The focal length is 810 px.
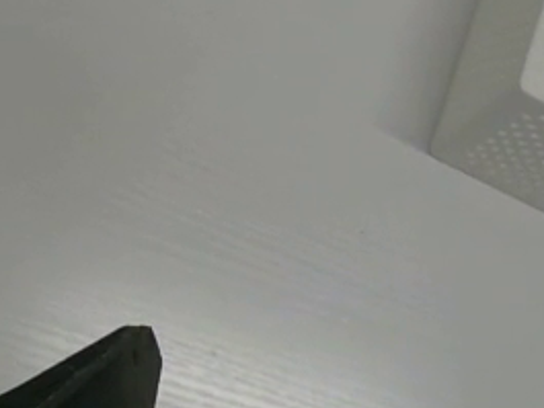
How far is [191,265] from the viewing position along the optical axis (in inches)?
15.98

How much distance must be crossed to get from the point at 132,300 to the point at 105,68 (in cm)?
11.8

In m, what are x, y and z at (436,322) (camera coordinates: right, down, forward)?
(0.089, 0.065, 0.430)

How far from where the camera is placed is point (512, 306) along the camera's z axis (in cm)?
44.4

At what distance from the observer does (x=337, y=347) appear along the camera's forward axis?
414 mm

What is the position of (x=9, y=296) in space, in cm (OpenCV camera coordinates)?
(-11.8, 4.2, 38.3)

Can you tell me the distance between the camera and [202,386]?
39.3 cm

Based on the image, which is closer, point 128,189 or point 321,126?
point 128,189

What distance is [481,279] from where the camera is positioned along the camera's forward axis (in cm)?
44.4

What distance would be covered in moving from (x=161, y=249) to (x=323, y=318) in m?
0.089

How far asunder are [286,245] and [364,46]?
0.127 meters

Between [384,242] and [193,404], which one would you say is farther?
[384,242]

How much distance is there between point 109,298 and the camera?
0.393 m

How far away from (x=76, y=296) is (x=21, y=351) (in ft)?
0.112

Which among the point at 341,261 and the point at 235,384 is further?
the point at 341,261

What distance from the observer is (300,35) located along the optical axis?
45.2cm

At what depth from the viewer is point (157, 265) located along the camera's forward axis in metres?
0.402

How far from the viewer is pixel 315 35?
45.4 cm

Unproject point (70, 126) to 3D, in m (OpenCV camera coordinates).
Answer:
(-0.096, -0.037, 0.409)

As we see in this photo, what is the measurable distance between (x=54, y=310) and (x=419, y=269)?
18.7cm

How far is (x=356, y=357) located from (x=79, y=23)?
0.721ft
